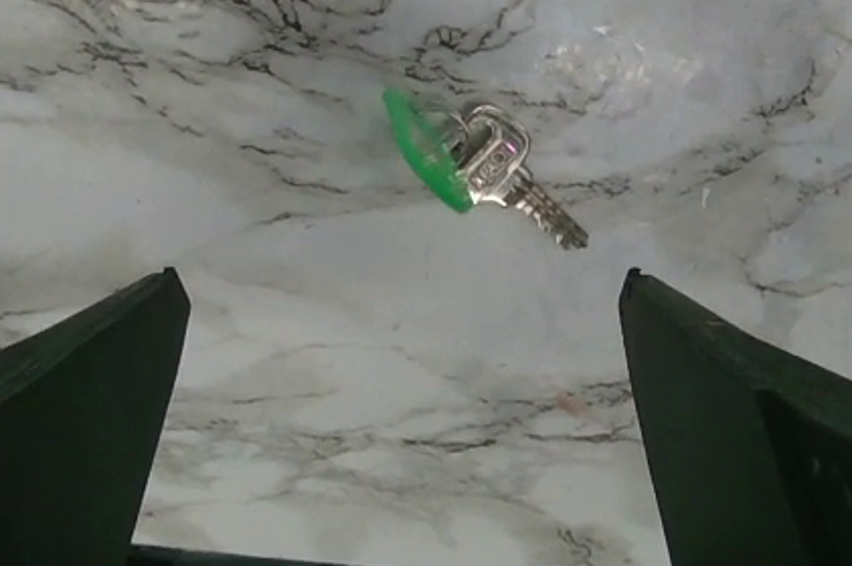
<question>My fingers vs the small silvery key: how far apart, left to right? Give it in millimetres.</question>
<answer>15 millimetres to the right.</answer>
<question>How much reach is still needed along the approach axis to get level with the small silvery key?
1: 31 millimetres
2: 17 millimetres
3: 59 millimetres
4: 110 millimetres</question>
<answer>3</answer>
